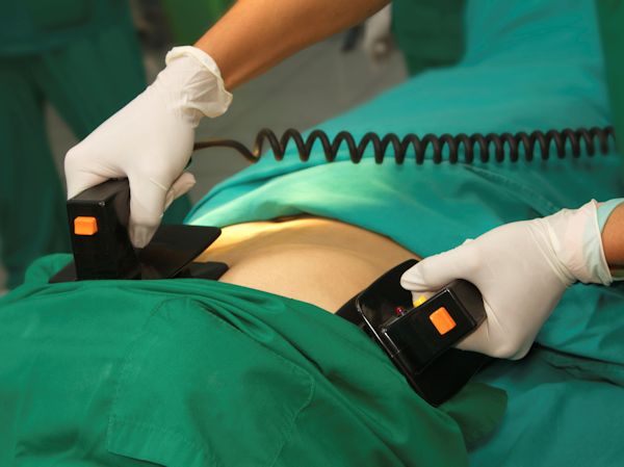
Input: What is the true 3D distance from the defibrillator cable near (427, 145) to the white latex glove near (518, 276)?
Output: 0.34 meters
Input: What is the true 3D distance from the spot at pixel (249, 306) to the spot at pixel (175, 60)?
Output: 0.33 meters
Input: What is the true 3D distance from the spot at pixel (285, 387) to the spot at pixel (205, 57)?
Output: 0.42 meters
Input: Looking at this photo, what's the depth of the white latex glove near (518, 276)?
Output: 1.27 meters
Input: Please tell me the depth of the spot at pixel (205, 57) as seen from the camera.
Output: 1.35 meters
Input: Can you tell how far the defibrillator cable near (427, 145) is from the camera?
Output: 1.56 meters
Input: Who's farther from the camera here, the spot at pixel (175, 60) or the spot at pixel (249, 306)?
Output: The spot at pixel (175, 60)
